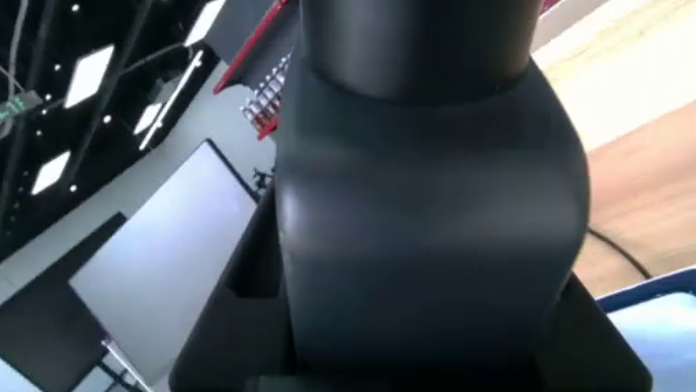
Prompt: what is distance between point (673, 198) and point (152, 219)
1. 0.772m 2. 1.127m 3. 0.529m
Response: 1

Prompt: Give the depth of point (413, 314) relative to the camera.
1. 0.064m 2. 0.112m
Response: 1

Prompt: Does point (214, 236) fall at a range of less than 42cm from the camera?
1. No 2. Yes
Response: 1

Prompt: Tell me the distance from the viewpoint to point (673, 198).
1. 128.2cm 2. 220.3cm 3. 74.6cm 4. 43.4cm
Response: 4

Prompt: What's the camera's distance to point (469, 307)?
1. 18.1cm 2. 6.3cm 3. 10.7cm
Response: 2

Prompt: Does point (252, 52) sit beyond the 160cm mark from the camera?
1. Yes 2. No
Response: 1

